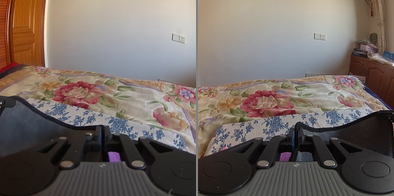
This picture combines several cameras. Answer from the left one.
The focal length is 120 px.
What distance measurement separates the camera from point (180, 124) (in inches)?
15.13

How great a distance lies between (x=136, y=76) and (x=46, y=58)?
1.48 m

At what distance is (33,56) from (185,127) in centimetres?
196.9

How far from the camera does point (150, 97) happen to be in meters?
0.58

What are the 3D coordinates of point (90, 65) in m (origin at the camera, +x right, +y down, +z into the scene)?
(-0.113, -0.457, 1.659)

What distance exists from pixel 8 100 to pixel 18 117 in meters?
0.04

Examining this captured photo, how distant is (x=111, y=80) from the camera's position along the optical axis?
762 millimetres

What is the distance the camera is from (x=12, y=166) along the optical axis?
0.04m

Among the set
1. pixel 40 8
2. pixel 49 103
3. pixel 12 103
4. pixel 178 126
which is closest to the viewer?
pixel 12 103

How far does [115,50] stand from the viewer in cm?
144.0

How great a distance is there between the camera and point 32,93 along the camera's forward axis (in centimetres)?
59.8

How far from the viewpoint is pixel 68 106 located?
1.486 ft

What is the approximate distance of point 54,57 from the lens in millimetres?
1815

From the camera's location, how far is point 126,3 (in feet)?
3.64

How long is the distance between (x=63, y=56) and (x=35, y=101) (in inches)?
56.98

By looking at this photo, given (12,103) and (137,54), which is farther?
(137,54)

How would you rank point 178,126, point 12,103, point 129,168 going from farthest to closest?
point 178,126, point 12,103, point 129,168

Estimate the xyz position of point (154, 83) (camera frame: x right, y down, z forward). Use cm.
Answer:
(35.6, -9.2, 70.5)

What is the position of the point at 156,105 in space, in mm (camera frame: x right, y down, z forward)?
(270, 35, 512)

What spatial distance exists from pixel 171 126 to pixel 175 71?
118.5 cm

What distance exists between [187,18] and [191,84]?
0.86m

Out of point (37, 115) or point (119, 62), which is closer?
point (37, 115)

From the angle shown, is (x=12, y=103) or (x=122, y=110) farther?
(x=122, y=110)
